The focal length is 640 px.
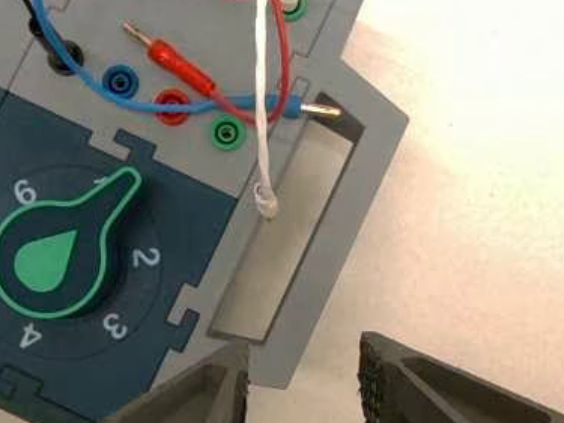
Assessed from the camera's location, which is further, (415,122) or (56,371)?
(415,122)

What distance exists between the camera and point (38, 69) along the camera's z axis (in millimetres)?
248

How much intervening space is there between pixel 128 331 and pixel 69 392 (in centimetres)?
3.1

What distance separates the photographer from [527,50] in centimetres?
34.8

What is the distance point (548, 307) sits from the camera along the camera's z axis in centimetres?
33.3

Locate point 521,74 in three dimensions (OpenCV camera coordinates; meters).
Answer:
(0.127, -0.072, 0.346)

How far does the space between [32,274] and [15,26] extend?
0.100 meters

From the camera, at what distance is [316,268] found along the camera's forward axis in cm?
24.4

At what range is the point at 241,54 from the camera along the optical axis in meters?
0.252

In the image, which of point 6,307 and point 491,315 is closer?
point 6,307

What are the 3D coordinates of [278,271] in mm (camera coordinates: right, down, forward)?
(-2, 31, 326)

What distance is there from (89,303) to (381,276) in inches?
6.34

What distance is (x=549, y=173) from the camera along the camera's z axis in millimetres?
341

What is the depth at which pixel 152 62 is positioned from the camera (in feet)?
0.821

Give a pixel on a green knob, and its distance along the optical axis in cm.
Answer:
(65, 255), 22.0 cm

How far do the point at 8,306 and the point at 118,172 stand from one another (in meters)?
0.069

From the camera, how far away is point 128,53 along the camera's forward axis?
0.250 metres

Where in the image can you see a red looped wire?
(286, 51)

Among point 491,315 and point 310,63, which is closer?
point 310,63
